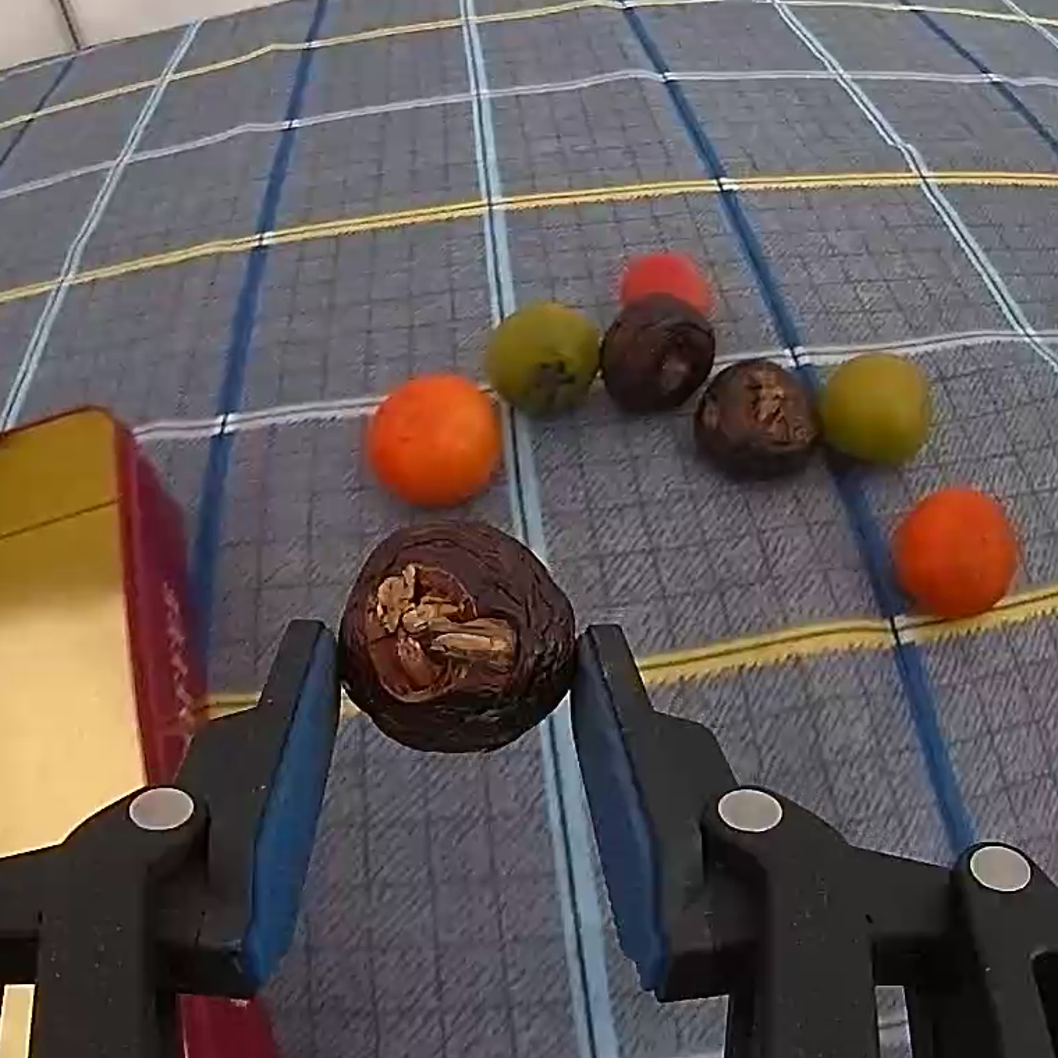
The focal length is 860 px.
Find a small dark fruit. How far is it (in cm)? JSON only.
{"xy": [751, 419], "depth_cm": 24.6}
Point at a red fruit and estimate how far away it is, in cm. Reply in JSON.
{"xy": [657, 276], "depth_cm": 28.6}
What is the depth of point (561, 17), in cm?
49.7
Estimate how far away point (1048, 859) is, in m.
0.16
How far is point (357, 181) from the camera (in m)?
0.40
